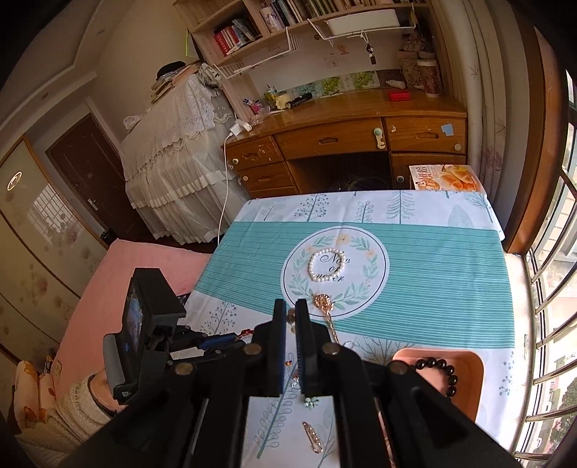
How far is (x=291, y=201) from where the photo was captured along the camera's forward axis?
0.585 metres

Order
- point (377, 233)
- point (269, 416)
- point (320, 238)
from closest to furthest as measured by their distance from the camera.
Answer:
point (269, 416) → point (377, 233) → point (320, 238)

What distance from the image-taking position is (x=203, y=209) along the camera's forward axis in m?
1.460

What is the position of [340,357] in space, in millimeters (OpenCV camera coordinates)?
(18, 39, 71)

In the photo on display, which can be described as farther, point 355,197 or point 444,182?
point 444,182

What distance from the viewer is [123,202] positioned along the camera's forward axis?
249.5 cm

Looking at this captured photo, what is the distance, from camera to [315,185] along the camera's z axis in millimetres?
1199

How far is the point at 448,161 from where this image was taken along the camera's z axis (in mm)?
658

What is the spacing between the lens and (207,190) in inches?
50.18

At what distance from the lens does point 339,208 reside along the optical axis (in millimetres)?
495

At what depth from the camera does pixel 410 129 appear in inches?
25.35

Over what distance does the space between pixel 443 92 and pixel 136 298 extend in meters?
1.238

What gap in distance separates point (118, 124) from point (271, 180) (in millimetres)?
2374

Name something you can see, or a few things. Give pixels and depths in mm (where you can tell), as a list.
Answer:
- clip (313,436): 219 mm
- tray (468,388)
- black bead bracelet (437,370)
- pearl bracelet (329,264)
- hairpin (326,311): 342 mm

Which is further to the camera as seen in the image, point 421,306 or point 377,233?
point 377,233

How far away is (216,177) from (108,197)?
2.452m

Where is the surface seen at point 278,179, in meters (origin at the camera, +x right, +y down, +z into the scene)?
(-0.059, -0.366, 1.138)

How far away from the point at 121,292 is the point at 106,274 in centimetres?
50.3
